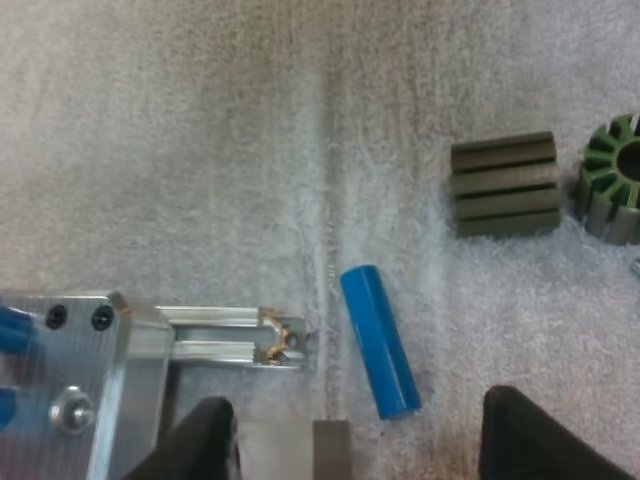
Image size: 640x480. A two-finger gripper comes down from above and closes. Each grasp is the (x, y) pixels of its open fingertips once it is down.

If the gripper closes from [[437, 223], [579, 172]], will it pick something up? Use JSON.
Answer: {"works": false, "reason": "blocked"}

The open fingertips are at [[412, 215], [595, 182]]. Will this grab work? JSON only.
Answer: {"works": false, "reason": "blocked"}

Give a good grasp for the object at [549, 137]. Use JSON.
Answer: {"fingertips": [[505, 134], [508, 267]]}

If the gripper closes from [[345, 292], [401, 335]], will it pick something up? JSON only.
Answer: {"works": false, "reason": "too_narrow"}

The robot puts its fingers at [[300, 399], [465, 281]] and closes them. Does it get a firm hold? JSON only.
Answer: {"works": false, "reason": "blocked"}

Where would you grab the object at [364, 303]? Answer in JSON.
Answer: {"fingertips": [[337, 356], [424, 326]]}

